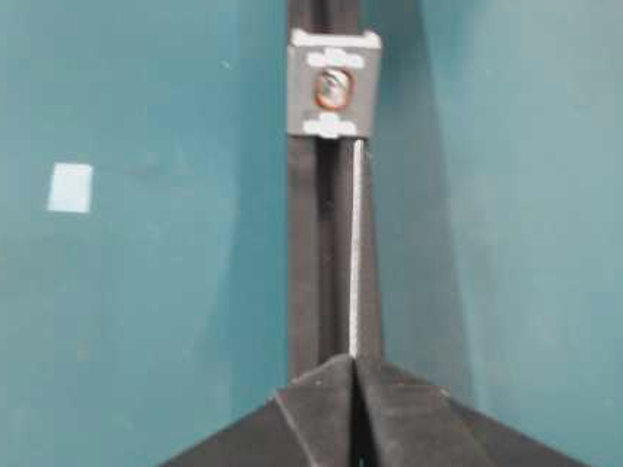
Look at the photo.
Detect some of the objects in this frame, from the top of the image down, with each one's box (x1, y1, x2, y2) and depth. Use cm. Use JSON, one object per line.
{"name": "silver metal bracket", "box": [287, 29, 381, 139], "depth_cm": 21.6}
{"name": "white paper square", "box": [47, 162, 93, 213], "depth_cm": 26.5}

